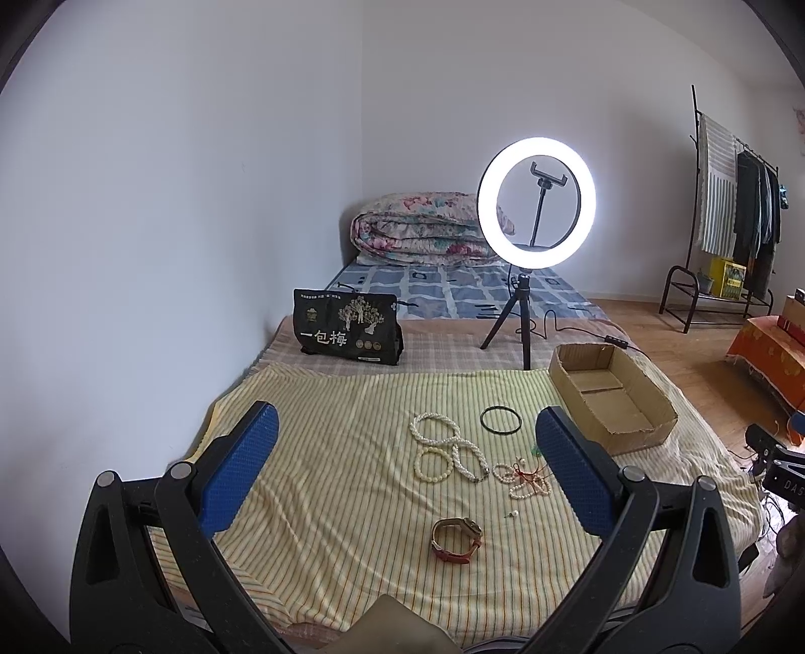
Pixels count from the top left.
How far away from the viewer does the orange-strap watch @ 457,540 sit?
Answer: Roughly 29.3cm
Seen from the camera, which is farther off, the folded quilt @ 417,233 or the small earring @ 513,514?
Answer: The folded quilt
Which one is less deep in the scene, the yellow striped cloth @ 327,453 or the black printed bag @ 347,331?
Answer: The yellow striped cloth
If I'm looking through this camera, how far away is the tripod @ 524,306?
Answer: Roughly 61.5cm
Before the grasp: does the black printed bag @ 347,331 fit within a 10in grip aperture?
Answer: Yes
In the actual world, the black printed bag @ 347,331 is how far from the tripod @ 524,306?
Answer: Roughly 37.3cm
